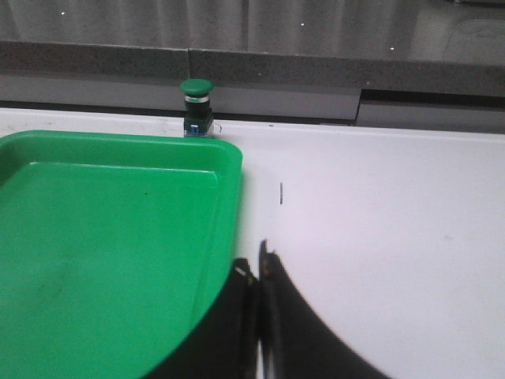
Q: How far should I advance the hand so its fingertips are level with the green button located at (x=193, y=87)? Tell me briefly.
A: Approximately 347 mm.
Q: what in-plane offset gets the end effector aligned with the green button located at (x=193, y=87) in the wrist cam view
Reply in plain English.
A: 69 mm to the left and 16 mm up to line up with the green button located at (x=193, y=87).
